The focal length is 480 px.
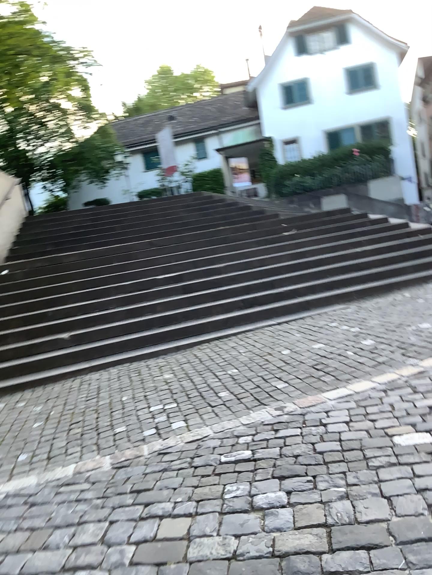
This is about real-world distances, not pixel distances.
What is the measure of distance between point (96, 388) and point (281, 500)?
284 centimetres

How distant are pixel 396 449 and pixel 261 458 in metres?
0.74

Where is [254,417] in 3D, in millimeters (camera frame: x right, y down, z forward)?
(275, 957, 3357)

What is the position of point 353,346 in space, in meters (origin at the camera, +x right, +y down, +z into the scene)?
(1.31, 0.61, 4.55)

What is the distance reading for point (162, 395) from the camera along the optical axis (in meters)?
4.18

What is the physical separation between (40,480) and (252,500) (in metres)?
1.49

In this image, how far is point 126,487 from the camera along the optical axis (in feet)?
8.94

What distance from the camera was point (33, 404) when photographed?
4.61 m

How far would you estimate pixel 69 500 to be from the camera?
2.71 m

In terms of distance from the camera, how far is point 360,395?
3.38m

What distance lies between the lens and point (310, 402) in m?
3.45

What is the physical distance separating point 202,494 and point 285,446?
23.7 inches

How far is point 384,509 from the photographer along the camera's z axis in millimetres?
2045

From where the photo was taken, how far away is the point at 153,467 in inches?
115

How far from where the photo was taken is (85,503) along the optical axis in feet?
8.70

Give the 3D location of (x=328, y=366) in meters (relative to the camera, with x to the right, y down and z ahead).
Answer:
(0.98, 0.73, 4.14)
